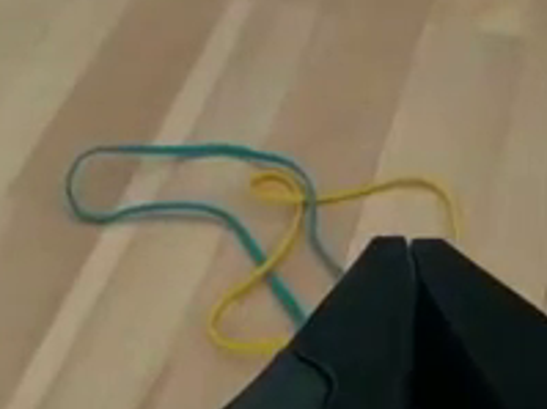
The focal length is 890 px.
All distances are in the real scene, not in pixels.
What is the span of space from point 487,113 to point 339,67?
0.069 meters

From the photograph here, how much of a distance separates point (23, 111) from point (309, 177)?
131 millimetres

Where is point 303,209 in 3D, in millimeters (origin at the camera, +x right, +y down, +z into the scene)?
(12, 2, 350)

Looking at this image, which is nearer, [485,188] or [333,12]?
[485,188]

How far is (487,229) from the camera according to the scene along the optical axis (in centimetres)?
34.0

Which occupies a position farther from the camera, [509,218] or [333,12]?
[333,12]

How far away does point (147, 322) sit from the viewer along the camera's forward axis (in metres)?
0.324

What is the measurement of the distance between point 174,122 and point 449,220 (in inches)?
4.88

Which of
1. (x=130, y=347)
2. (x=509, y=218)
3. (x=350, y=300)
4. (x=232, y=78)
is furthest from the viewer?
(x=232, y=78)

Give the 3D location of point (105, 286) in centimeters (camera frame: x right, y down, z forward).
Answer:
(-6.2, 3.0, 33.5)

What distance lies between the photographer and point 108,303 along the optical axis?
1.081 feet

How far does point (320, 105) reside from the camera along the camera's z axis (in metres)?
0.383

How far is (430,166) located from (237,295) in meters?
0.096

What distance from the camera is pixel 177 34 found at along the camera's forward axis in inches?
16.38

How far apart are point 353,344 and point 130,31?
1.188 ft

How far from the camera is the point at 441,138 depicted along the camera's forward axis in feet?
1.207

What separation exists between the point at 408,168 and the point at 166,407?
0.439 ft

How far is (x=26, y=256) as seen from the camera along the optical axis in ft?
1.130

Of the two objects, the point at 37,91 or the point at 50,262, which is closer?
the point at 50,262

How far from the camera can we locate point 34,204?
35.9 cm

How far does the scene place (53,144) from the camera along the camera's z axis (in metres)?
0.378

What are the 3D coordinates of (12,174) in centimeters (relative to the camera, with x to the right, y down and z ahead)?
(-10.7, -1.3, 37.0)

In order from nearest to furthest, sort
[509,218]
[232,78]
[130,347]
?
[130,347] < [509,218] < [232,78]
